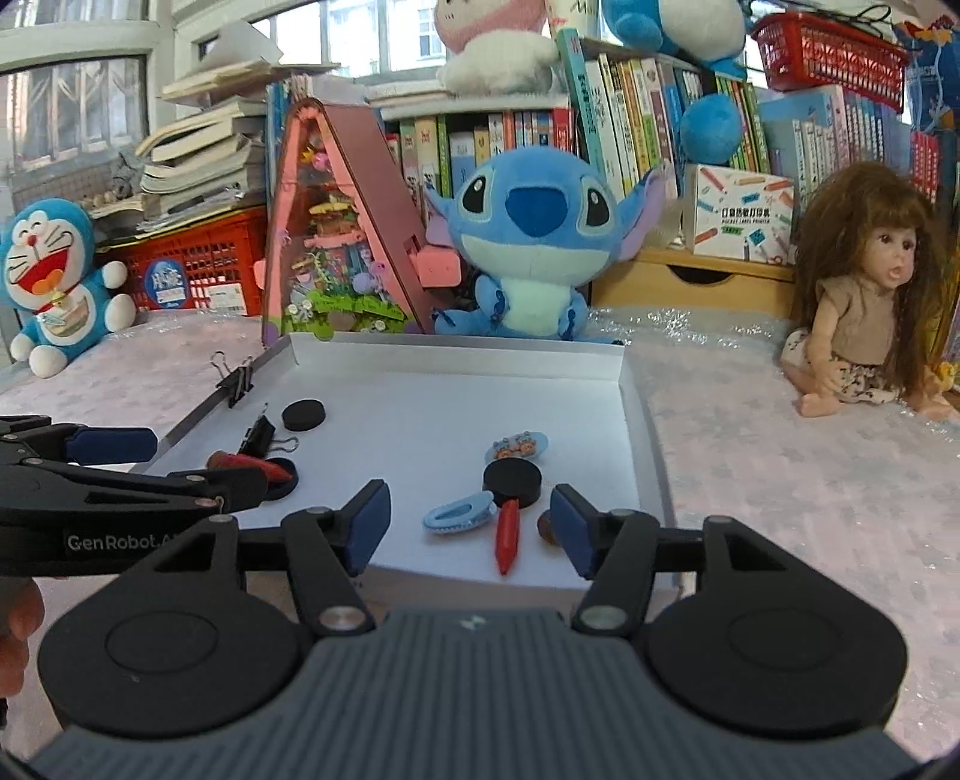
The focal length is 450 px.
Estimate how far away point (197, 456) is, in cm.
26.6
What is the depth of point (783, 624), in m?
0.046
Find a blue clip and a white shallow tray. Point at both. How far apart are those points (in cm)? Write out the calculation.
Blue clip: at (468, 513), depth ≈ 22.5 cm
White shallow tray: at (414, 407), depth ≈ 33.1 cm
Gap in the image plane ≈ 6.4 cm
Depth gap = 33.1 − 22.5 = 10.6 cm
Total distance = √(gap in the image plane² + depth gap²) = √(6.4² + 10.6²) = 12.4 cm
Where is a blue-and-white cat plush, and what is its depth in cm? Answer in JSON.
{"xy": [534, 218], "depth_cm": 32.5}
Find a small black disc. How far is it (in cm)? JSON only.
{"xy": [308, 413], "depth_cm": 31.4}
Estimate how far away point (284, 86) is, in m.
0.389
